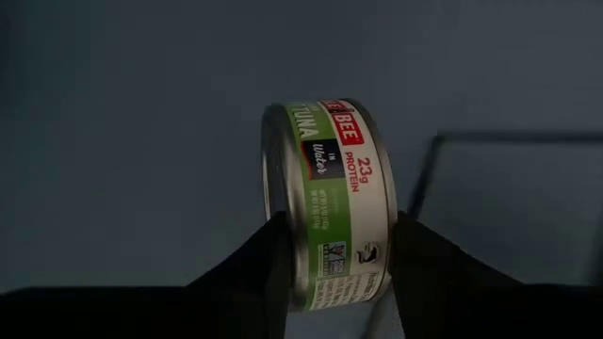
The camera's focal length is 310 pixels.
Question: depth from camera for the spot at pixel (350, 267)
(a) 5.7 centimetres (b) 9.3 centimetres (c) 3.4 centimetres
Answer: b

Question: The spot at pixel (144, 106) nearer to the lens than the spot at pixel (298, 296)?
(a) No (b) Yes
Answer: a

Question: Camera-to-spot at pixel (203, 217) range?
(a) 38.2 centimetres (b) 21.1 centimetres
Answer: b

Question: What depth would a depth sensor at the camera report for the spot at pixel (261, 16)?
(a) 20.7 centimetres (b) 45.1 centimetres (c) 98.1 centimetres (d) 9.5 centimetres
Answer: a

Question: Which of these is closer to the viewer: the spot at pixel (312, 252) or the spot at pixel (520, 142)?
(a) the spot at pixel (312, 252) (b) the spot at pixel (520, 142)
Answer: a

